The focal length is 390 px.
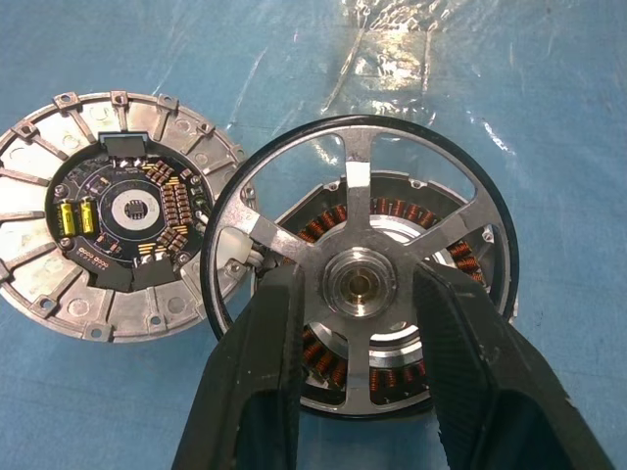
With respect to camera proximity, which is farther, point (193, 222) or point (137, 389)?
point (137, 389)

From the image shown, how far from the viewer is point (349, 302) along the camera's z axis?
0.11 metres

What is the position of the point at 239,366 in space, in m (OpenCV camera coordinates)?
(-0.013, 0.023, 0.067)

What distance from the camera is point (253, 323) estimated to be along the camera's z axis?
0.245 feet

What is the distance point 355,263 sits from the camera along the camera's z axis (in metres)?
0.10

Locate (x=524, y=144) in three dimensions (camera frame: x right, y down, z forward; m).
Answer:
(0.114, -0.050, 0.208)

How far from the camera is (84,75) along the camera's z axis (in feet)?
0.89

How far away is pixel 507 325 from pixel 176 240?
0.11 meters

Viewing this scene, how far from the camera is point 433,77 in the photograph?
23.7 centimetres

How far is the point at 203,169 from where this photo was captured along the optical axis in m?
0.15

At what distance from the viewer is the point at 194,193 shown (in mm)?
147

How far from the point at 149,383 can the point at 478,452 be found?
0.481 ft

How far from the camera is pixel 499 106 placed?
222mm

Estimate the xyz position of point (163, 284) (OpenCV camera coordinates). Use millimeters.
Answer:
(-52, 17, 132)

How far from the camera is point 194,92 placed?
0.817ft

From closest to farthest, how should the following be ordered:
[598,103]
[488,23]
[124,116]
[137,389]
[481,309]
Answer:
[481,309]
[124,116]
[137,389]
[598,103]
[488,23]

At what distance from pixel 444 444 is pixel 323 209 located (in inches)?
3.81

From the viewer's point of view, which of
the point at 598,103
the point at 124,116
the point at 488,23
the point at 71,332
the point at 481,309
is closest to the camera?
the point at 481,309

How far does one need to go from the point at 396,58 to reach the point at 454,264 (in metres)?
0.17

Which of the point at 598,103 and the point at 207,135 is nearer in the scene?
the point at 207,135

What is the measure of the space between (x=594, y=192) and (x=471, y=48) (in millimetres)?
119

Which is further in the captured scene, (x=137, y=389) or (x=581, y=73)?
(x=581, y=73)

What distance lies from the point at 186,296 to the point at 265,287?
0.06 meters
